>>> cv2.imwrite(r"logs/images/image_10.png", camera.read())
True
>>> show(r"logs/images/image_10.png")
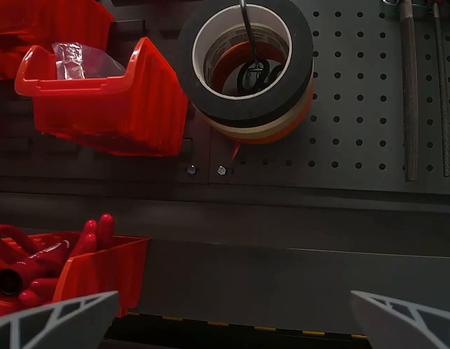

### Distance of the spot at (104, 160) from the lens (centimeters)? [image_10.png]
41.7 centimetres

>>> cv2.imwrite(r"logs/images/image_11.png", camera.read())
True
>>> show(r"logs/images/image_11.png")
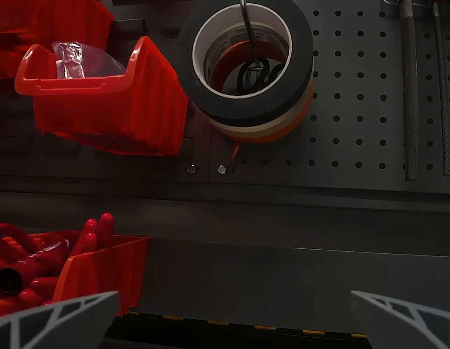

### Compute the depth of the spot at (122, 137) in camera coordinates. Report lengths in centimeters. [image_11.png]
28.2 centimetres

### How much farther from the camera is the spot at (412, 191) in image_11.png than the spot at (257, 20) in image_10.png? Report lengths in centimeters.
6.1 centimetres

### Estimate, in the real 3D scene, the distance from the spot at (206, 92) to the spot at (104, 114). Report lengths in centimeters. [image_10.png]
8.0 centimetres

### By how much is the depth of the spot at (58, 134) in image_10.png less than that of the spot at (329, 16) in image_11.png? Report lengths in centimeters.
10.4 centimetres

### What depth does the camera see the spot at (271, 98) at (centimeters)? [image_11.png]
25.9 centimetres

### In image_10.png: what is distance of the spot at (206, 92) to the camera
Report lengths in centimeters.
27.1 centimetres

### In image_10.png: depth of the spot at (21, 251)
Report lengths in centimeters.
26.2 centimetres

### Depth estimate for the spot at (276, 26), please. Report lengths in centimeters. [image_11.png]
28.1 centimetres

